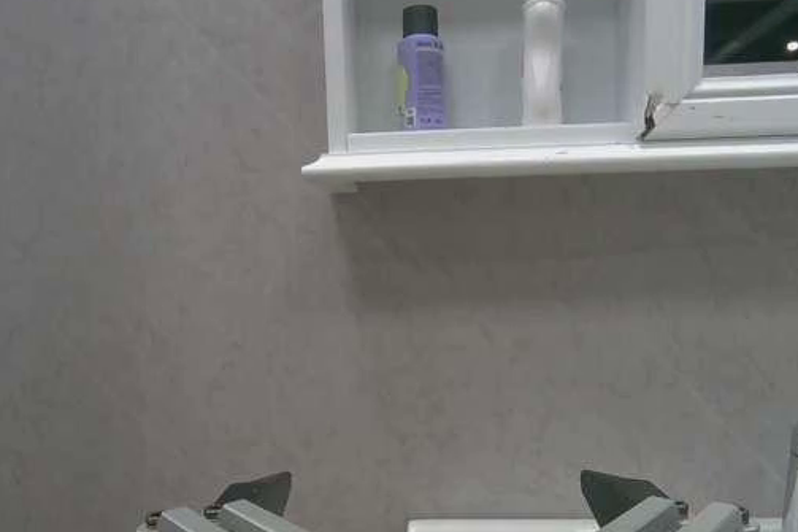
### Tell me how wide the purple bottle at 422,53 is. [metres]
0.041 metres

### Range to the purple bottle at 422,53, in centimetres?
56.3 centimetres

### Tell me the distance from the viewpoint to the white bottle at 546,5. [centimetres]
54.0 centimetres

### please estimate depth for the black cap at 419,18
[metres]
0.564 metres

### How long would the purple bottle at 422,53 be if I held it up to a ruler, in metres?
0.112 metres

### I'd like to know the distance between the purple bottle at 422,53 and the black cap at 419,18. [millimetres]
33 millimetres

